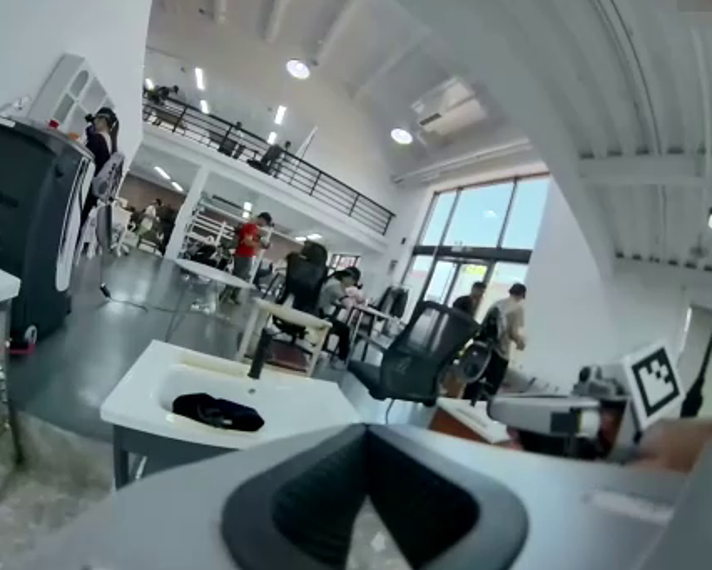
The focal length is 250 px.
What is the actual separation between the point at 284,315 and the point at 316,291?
1.185 m

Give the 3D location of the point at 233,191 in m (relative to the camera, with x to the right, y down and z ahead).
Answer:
(-2.986, -2.315, 5.659)

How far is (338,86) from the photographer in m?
5.533

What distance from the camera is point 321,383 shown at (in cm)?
98.4

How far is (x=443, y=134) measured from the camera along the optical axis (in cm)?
549.4

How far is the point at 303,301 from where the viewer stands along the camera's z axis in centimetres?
227.8

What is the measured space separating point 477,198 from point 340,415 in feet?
20.330

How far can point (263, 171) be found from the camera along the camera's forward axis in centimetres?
574.4

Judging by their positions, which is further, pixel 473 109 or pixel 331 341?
pixel 473 109

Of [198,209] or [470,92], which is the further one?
[198,209]

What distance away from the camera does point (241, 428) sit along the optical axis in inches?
20.16

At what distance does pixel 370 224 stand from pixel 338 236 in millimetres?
1062

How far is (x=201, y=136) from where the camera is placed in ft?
15.709

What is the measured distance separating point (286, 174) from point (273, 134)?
1.145 m

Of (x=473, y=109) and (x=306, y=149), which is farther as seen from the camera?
(x=306, y=149)

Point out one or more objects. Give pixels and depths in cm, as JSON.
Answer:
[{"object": "black bag", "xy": [216, 413], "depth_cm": 48.2}]

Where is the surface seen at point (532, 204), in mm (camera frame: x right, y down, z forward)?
(3450, -1621, 4281)

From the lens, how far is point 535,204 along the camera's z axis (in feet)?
13.821
